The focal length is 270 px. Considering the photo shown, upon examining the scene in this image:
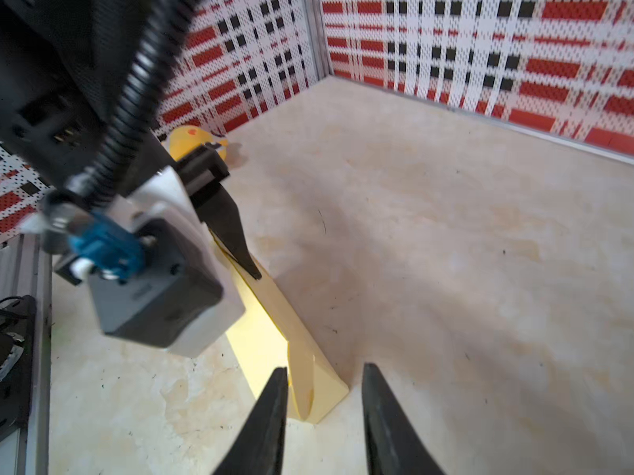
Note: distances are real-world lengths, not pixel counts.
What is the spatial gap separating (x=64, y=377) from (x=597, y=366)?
54.5 centimetres

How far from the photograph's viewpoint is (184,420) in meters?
0.263

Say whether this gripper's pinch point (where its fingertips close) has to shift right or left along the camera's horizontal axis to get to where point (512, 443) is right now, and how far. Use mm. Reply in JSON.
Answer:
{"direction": "right", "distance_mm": 149}

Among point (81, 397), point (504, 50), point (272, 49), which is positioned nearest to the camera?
point (81, 397)

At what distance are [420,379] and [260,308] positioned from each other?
0.546 ft

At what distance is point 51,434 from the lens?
0.926 ft

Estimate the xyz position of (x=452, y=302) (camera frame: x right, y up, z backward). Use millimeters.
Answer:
(143, -64, -280)

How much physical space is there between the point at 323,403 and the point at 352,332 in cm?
7.6

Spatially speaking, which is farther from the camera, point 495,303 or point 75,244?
point 495,303

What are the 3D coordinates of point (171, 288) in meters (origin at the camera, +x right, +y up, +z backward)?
(-0.046, -0.015, -0.084)

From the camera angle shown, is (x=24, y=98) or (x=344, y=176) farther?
(x=344, y=176)

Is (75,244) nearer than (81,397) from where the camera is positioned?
Yes

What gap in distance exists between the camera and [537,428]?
207 millimetres

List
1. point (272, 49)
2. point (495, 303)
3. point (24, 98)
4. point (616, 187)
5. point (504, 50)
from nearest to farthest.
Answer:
point (24, 98), point (495, 303), point (616, 187), point (504, 50), point (272, 49)

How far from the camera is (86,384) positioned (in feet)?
1.012

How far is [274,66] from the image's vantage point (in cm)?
69.2

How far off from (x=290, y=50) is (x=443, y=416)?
2.576 feet

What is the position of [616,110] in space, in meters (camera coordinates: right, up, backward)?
(0.425, 0.169, -0.371)

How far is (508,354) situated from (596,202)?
22.7 centimetres

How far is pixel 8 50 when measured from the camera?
109 millimetres

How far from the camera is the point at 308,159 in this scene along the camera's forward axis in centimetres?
49.5

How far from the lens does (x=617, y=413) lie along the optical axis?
0.202m

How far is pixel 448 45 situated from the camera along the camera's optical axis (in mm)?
491

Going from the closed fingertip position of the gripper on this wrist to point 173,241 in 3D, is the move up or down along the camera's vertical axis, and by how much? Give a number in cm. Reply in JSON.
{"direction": "up", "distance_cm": 4.8}

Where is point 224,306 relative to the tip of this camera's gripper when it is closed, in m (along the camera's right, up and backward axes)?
(-0.038, 0.024, -0.009)

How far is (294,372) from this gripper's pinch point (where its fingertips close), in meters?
0.077

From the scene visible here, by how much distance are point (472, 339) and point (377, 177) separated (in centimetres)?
25.3
